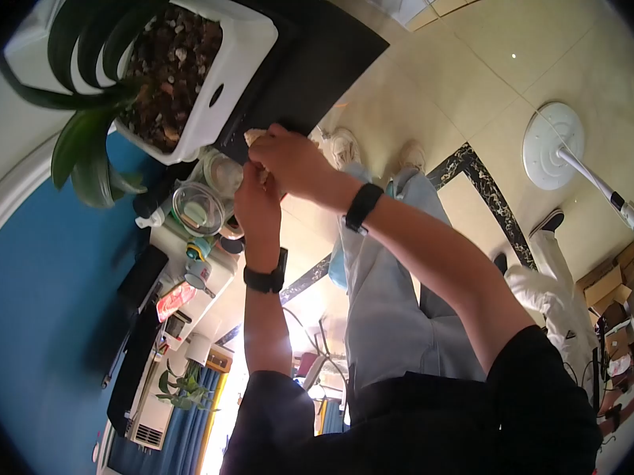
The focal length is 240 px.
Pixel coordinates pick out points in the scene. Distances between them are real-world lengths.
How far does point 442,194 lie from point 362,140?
1.369 ft

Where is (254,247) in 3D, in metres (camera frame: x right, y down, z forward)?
(-0.087, 0.014, 0.333)

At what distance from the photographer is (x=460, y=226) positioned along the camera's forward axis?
39.80 inches

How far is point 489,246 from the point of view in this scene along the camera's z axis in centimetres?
102.2

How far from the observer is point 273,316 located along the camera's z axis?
13.52 inches

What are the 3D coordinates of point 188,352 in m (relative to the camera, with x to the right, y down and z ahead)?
(-1.748, 1.549, 2.701)

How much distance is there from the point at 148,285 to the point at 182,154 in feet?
2.261

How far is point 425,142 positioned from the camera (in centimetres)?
83.6

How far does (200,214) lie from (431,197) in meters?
0.714

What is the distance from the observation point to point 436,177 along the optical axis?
0.913 m

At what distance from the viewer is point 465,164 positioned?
33.44 inches

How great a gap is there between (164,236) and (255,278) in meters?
0.539

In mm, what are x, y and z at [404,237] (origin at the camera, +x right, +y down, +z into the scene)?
(95, -1, 254)

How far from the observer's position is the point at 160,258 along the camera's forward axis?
720 mm

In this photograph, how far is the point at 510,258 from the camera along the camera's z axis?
1067 millimetres

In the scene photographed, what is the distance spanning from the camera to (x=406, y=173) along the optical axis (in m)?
0.837
